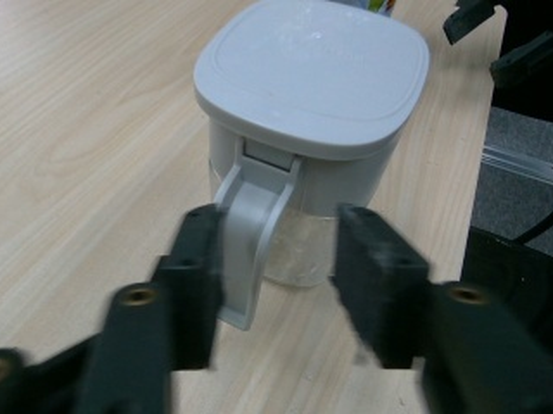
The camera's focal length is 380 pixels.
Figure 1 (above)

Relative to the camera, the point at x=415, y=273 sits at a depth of 0.076 meters.
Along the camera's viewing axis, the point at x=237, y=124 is 0.112 meters out.
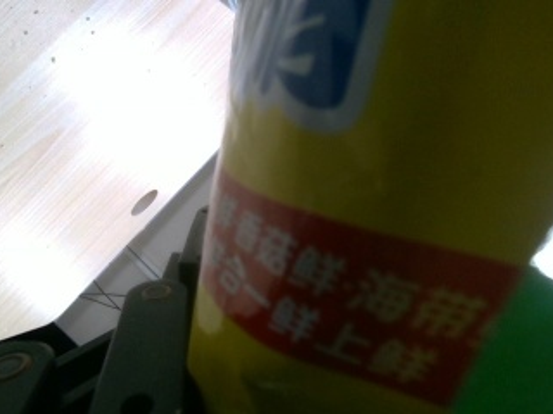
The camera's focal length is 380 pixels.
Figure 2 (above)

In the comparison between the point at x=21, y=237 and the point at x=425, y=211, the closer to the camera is the point at x=425, y=211.
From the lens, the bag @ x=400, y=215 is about 0.050 meters away.
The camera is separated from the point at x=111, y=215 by 0.467 meters.
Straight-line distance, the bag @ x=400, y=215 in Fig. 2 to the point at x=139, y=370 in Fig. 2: 0.049 meters.
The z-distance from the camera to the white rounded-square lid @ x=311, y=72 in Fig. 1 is 0.127 meters.
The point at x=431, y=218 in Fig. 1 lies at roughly 0.245 meters from the camera.
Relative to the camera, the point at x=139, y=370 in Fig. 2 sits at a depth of 0.062 meters.
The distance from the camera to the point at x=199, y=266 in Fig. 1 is 0.076 meters.
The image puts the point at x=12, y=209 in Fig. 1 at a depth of 0.211 meters.
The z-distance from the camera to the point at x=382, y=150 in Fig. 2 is 0.049 meters.
